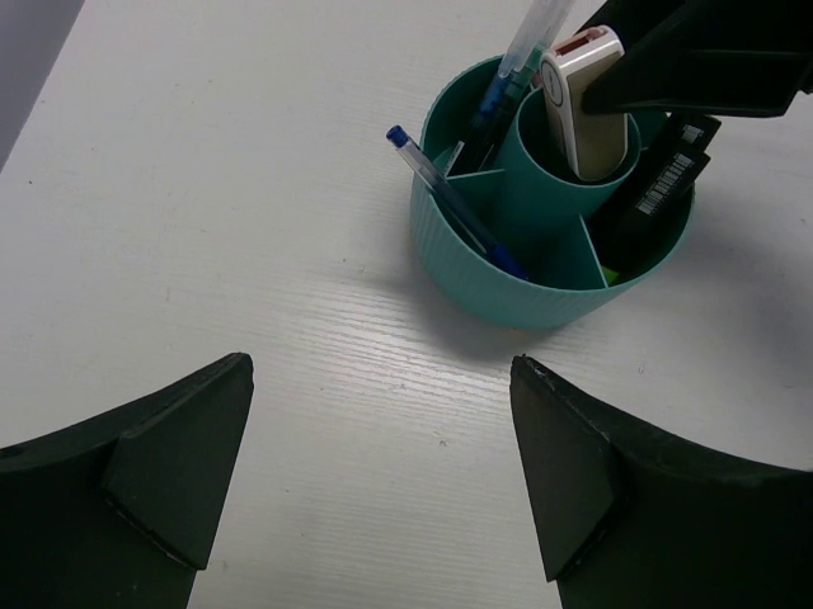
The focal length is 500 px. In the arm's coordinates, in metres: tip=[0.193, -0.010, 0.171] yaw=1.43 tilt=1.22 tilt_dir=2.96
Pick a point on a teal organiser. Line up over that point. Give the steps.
Teal organiser: pixel (535, 209)
Going straight down, the gripper lands at: (359, 425)
Offset right in the image ≈ 0.084 m
Offset up in the image ≈ 0.098 m
Image right, in the arm's axes = (cos(yaw), sin(yaw)) = (cos(1.43), sin(1.43)) = (0.140, 0.990)
Image up, in the arm's axes = (-sin(yaw), cos(yaw)) = (-0.990, 0.140)
Move = offset right × image right + offset up × image up = 0.084 × (0.140, 0.990) + 0.098 × (-0.990, 0.140) = (-0.085, 0.097) m
Goal = tip + move = (0.193, -0.010) + (-0.085, 0.097) = (0.108, 0.087) m
Distance to move = √((-0.085)² + 0.097²) = 0.129 m
Lined up to begin with (within 0.02 m)? 0.129 ≥ 0.02, so no
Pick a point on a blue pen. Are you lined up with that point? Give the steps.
Blue pen: pixel (404, 145)
Going straight down, the gripper lands at: (359, 425)
Offset right in the image ≈ 0.014 m
Offset up in the image ≈ 0.116 m
Image right, in the arm's axes = (cos(yaw), sin(yaw)) = (cos(1.43), sin(1.43)) = (0.140, 0.990)
Image up, in the arm's axes = (-sin(yaw), cos(yaw)) = (-0.990, 0.140)
Move = offset right × image right + offset up × image up = 0.014 × (0.140, 0.990) + 0.116 × (-0.990, 0.140) = (-0.113, 0.030) m
Goal = tip + move = (0.193, -0.010) + (-0.113, 0.030) = (0.080, 0.020) m
Distance to move = √((-0.113)² + 0.030²) = 0.117 m
Lined up (within 0.02 m)? 0.117 ≥ 0.02, so no
